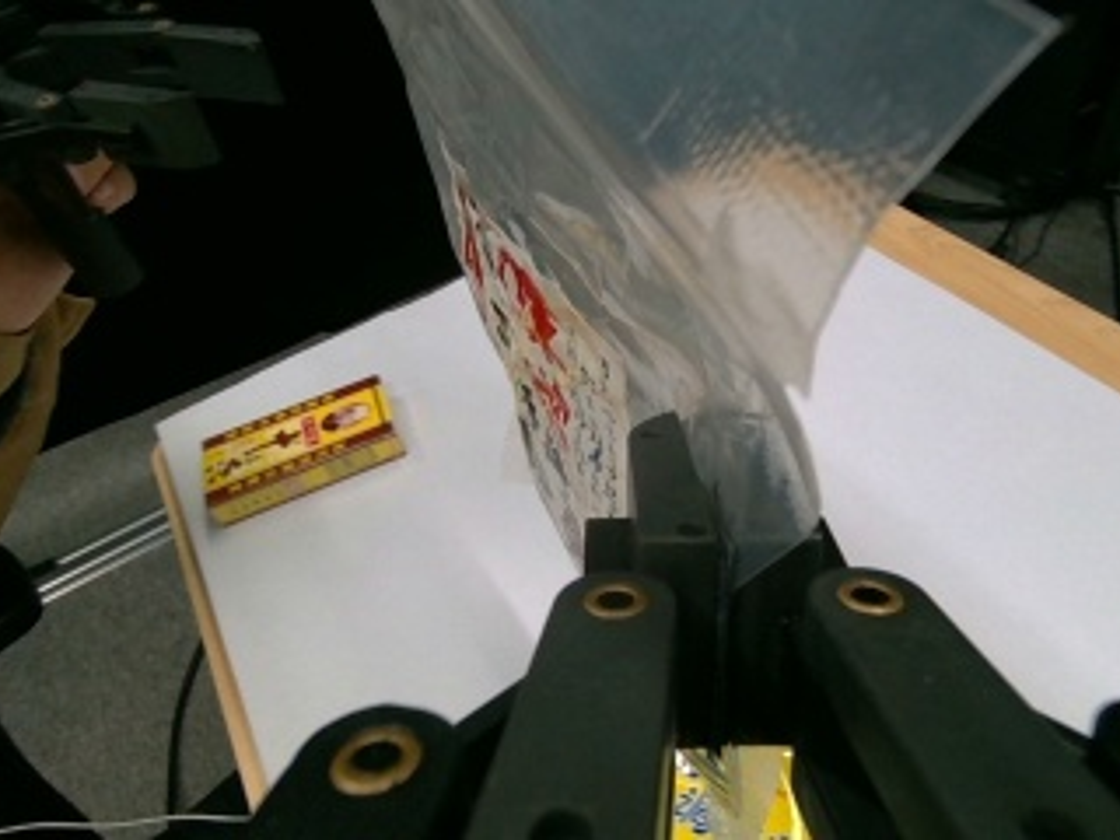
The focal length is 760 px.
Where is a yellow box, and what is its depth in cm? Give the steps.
Location: (323, 439)
Edges: (203, 487), (391, 412)
Size in pixels = √((391 − 203)² + (487 − 412)²) = 202 px
Physical size ≈ 12.1 cm
Depth = focal length × physical size / size in pixels = 760 × 12.1 / 202 = 45.5 cm
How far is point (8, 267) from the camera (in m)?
0.308
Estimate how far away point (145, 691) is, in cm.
114.6
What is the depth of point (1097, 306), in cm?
143.4
